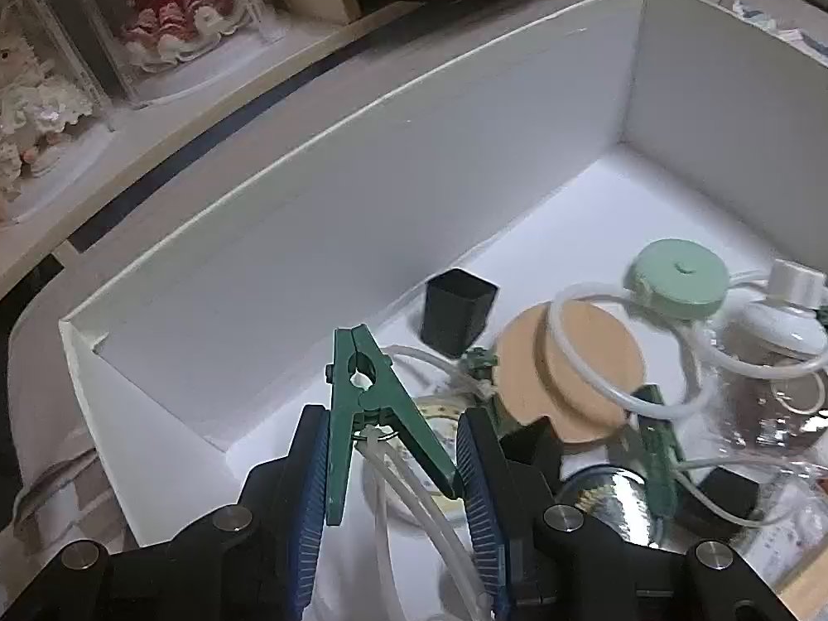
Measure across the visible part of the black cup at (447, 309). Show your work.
Real size: about 3.0 cm
Opposite edges: (424, 299), (485, 327)
Size in pixels = sqrt((485 - 424)^2 + (327 - 299)^2) = 67 px
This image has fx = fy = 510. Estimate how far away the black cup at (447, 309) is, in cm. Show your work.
Depth = focal length * real size / size in pixels = 510 * 3.0 / 67 = 22.8 cm
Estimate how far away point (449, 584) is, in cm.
17.3
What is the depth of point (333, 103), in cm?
40.1
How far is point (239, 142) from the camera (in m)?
0.400
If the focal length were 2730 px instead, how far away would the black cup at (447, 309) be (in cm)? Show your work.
Depth = focal length * real size / size in pixels = 2730 * 3.0 / 67 = 122.2 cm
